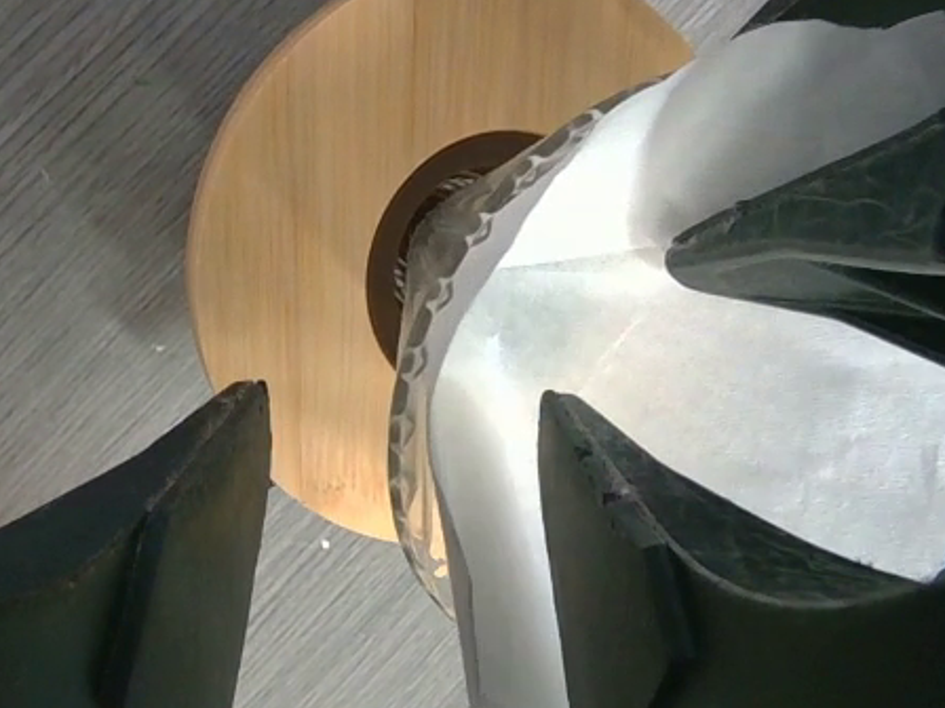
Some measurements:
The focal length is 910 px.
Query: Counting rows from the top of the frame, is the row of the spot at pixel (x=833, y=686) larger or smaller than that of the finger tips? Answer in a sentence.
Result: The row number is larger for the spot at pixel (x=833, y=686).
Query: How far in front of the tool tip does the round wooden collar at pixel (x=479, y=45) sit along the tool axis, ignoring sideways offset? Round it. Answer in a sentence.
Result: The forward offset of the round wooden collar at pixel (x=479, y=45) from the gripper's fingertips along the gripper's pointing direction is 6 centimeters.
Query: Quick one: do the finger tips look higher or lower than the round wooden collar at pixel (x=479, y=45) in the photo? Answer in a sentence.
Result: In the photo, the finger tips appear lower than the round wooden collar at pixel (x=479, y=45).
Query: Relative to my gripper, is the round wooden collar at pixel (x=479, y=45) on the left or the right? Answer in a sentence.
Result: In this image, the round wooden collar at pixel (x=479, y=45) sits on the gripper's right.
